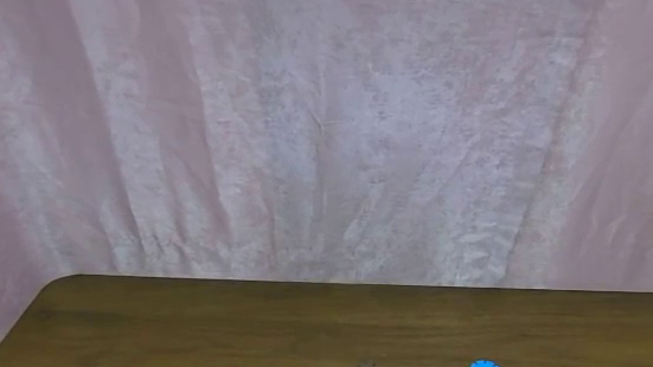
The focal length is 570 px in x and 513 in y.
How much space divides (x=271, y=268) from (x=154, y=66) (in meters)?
0.324

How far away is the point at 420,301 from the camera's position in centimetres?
74.1

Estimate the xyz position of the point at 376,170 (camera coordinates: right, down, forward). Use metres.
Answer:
(0.056, -0.015, 0.655)

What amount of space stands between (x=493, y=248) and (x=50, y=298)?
607 mm

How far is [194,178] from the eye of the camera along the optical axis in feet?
2.261

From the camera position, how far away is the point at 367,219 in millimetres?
700

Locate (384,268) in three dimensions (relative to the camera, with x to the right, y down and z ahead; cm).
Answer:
(7.6, 12.6, 74.9)

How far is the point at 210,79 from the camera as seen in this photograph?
608mm

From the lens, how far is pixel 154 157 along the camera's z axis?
0.683m

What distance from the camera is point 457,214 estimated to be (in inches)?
26.89

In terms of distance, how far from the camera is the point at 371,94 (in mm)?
597

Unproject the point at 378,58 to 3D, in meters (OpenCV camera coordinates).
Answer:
(0.050, -0.132, 0.572)

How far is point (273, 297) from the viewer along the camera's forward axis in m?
0.764

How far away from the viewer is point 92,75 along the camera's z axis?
62.2 centimetres

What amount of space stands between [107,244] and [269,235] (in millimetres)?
223
